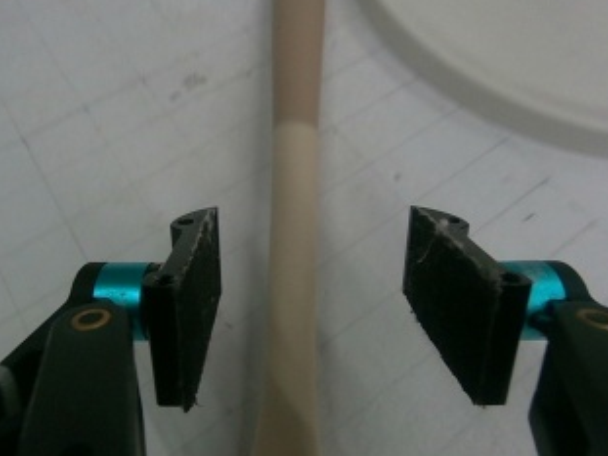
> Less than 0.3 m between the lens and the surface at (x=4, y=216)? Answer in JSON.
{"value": true}
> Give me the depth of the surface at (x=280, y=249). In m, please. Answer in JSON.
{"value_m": 0.130}
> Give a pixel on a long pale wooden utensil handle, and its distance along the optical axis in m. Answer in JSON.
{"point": [294, 186], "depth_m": 0.138}
